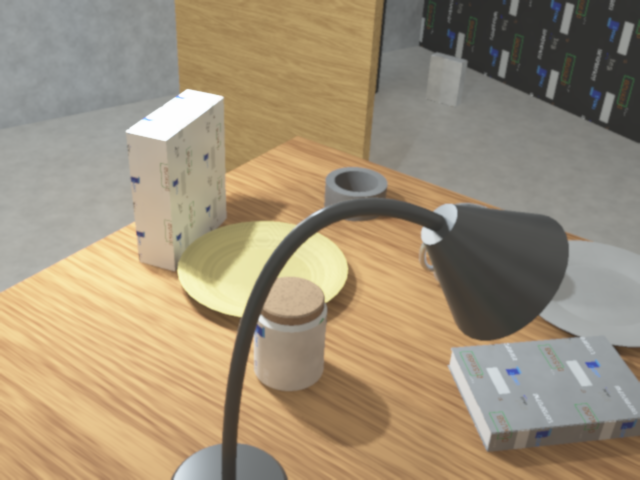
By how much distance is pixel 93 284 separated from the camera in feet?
3.594

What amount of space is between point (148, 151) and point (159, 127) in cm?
3.8

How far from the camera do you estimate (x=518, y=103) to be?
12.635 ft

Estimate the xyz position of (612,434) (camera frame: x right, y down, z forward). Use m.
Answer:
(0.341, 0.227, 0.887)

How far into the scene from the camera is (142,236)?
1.119m

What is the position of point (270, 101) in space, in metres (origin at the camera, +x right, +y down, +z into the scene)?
(-0.179, -0.501, 2.753)

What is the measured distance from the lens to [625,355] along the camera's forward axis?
1018 millimetres

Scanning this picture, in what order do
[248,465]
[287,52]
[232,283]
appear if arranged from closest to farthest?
[248,465] < [232,283] < [287,52]

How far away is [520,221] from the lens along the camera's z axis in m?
0.646

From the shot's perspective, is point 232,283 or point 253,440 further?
point 232,283

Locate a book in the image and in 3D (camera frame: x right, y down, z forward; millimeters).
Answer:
(547, 392), at (272, 182, 908)

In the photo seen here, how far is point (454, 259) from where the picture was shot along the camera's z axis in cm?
62.9

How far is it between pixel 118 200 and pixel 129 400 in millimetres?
2049

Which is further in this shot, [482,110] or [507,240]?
[482,110]

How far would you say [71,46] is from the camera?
333.1 cm

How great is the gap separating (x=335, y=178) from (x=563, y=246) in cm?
70.1

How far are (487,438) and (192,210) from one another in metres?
0.541

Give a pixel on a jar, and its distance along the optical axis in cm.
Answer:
[291,335], 87.7 cm

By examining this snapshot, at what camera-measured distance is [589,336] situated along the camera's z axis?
1027 mm
